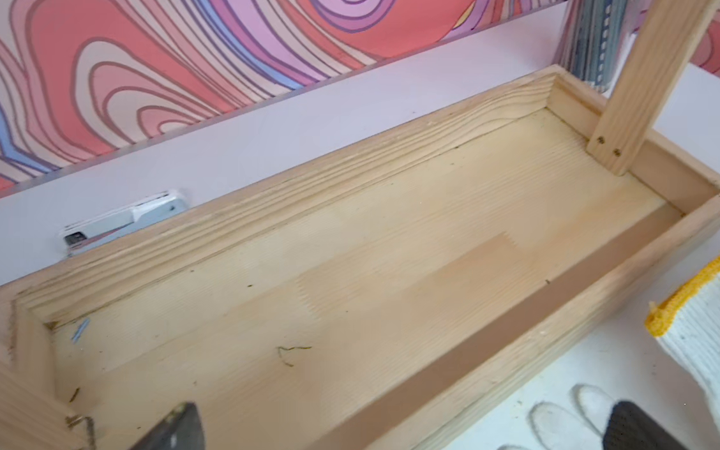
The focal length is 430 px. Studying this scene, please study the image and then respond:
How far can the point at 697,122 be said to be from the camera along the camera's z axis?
486mm

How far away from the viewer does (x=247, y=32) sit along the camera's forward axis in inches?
20.24

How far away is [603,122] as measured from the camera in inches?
16.60

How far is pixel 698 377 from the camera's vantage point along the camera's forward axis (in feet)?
0.814

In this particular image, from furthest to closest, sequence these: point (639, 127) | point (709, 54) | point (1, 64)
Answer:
point (709, 54), point (1, 64), point (639, 127)

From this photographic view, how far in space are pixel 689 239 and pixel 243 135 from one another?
0.459 metres

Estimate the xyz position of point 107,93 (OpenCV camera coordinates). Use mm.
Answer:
(-270, -136, 484)

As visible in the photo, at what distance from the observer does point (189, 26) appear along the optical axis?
1.581 feet

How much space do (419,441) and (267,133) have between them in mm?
361

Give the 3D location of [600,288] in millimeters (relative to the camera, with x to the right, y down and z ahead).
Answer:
(181, 44, 307)

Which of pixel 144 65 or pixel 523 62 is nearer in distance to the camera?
pixel 144 65

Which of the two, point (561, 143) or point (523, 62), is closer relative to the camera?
point (561, 143)

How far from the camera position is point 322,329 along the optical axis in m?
0.352

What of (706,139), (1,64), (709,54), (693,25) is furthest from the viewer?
(709,54)

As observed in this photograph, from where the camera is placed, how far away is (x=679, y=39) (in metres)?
0.329

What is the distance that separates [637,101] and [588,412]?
0.886ft

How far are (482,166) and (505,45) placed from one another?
0.273 m

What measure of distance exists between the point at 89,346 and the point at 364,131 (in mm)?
318

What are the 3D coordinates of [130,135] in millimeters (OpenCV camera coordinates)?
(-264, -101, 523)

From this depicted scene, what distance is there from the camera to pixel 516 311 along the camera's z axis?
1.145 feet

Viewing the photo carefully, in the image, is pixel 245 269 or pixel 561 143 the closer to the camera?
pixel 245 269

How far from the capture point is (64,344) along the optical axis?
35.9cm

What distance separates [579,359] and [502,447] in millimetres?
91
